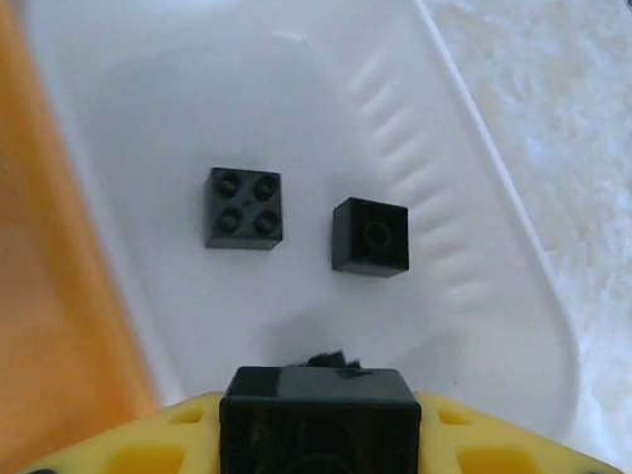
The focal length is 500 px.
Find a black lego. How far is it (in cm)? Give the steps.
Pixel: (316, 438)
Opposite edges: (220, 445), (418, 445)
Apparent size = 418 - 220 = 198 px
Real size ~ 2.8 cm
Depth = focal length * real size / apparent size = 500 * 2.8 / 198 = 7.1 cm
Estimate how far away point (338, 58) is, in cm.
26.7
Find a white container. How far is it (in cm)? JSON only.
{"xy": [297, 85], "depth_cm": 26.2}
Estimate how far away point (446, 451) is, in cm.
6.9
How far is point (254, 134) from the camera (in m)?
0.246
